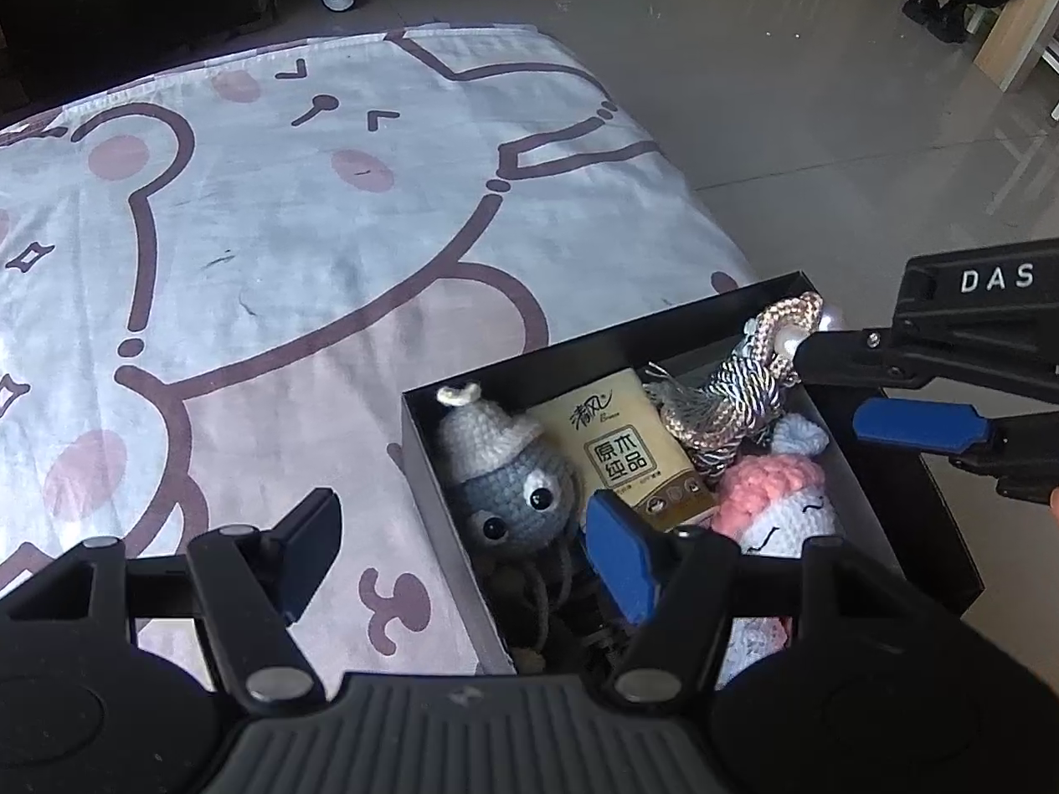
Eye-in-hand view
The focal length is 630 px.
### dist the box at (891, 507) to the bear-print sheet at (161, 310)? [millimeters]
376 millimeters

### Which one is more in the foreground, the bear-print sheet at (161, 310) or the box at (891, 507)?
the box

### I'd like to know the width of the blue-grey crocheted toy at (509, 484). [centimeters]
4.5 centimeters

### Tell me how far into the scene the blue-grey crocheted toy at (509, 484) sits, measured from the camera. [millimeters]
206 millimeters

